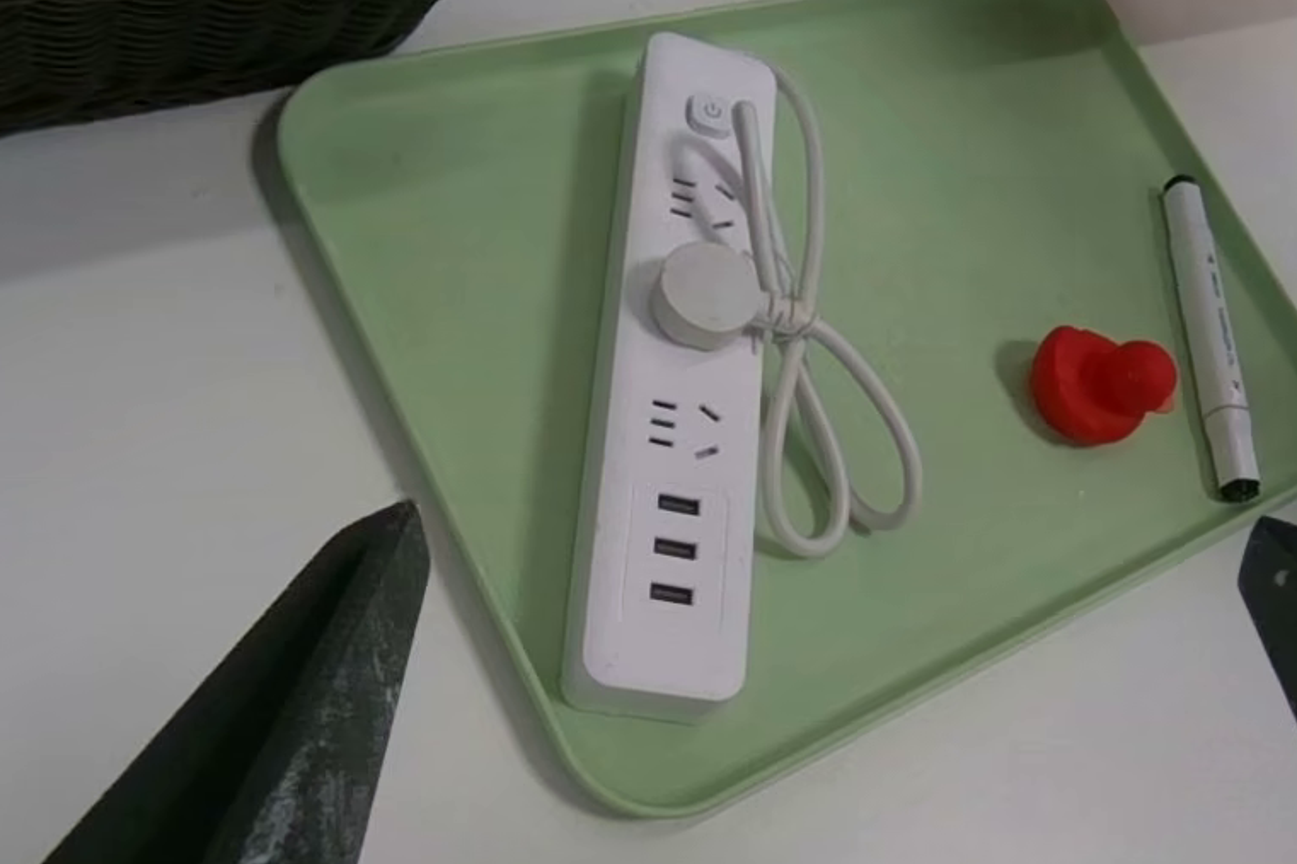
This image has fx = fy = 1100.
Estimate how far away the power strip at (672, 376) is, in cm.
34.2
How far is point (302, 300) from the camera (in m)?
0.341
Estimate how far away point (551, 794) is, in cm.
31.9
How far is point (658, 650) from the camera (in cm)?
30.7
